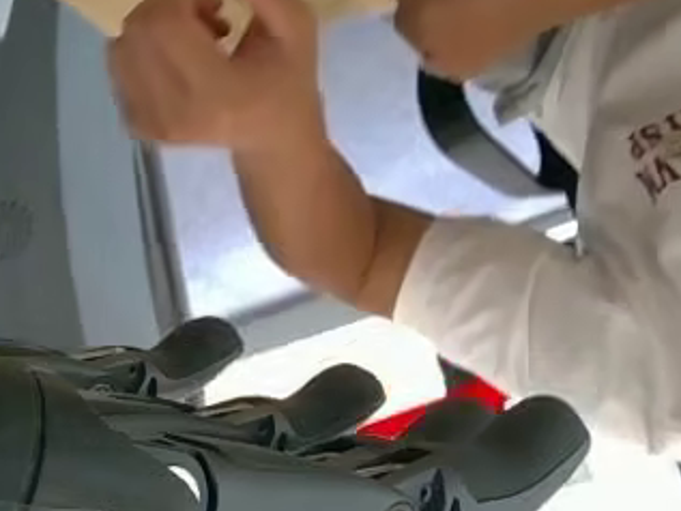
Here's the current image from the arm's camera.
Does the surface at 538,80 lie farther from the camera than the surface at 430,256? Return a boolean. True
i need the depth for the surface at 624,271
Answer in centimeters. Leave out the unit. 70.7
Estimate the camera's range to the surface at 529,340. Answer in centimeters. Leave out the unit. 68.7
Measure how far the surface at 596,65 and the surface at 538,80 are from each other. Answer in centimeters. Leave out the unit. 6.8
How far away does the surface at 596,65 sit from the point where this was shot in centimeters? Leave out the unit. 75.4
